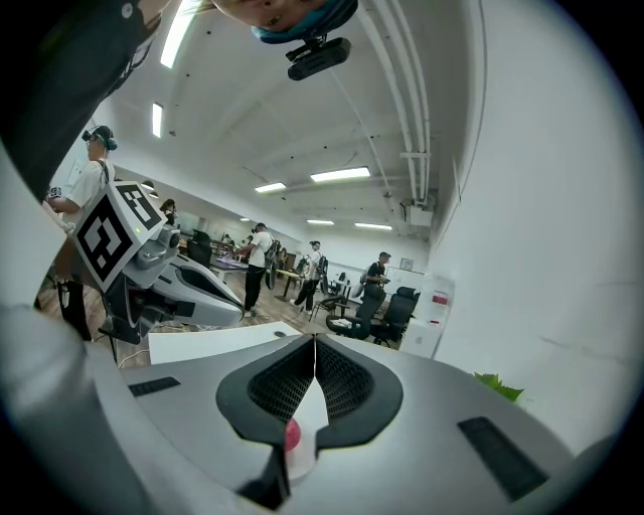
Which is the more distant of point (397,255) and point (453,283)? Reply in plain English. Point (397,255) is more distant.
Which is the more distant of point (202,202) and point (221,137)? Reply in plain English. Point (202,202) is more distant.
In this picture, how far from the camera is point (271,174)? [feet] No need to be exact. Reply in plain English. 13 ft.
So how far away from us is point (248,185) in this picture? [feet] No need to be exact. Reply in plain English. Close to 15 ft.
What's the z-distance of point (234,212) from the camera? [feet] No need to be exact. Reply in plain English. Looks like 14 ft.
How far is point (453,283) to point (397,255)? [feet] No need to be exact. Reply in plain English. Somewhere around 13 ft.
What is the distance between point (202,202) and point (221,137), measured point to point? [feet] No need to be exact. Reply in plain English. Estimated: 7 ft.
